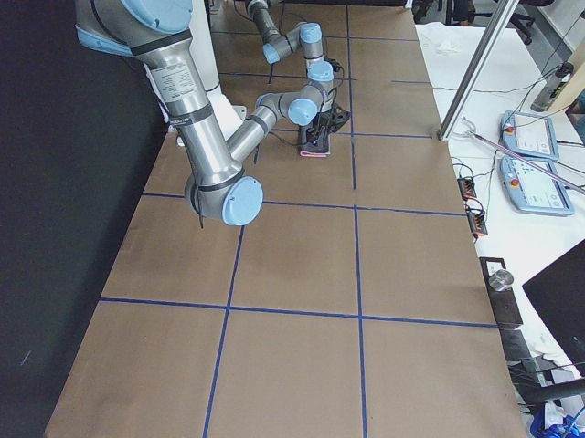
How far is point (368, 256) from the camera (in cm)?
112.0
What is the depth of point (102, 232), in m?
1.21
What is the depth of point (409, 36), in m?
1.94
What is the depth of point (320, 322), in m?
1.00
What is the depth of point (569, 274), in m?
0.84
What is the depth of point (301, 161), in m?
1.37
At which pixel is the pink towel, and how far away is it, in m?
(304, 153), 1.390 m
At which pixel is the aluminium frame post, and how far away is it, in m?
(499, 14), 1.020 m
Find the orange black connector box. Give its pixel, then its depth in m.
(466, 185), 1.378 m
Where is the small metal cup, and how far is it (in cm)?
(500, 280), 108.1 cm
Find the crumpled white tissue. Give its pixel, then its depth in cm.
(445, 48), 203.7 cm
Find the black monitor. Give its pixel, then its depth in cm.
(556, 294), 89.0 cm
